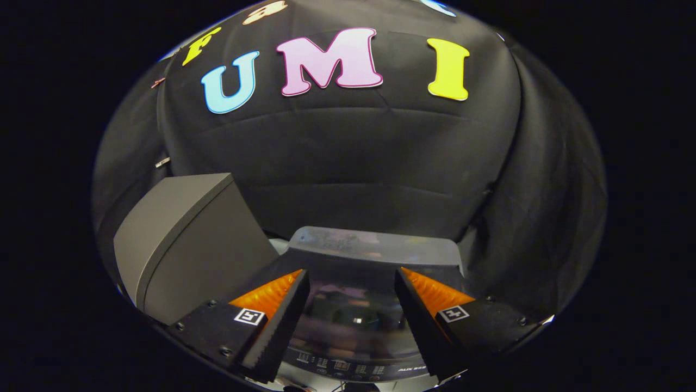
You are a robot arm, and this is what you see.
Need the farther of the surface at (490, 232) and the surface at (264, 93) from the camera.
surface at (490, 232)

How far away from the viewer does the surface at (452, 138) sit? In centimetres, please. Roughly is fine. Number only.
55

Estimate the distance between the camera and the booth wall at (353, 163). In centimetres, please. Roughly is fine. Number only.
68

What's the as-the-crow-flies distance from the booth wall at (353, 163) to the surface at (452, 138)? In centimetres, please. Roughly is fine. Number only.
41

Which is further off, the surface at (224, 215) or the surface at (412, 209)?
surface at (412, 209)

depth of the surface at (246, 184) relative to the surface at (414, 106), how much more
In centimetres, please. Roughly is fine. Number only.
30

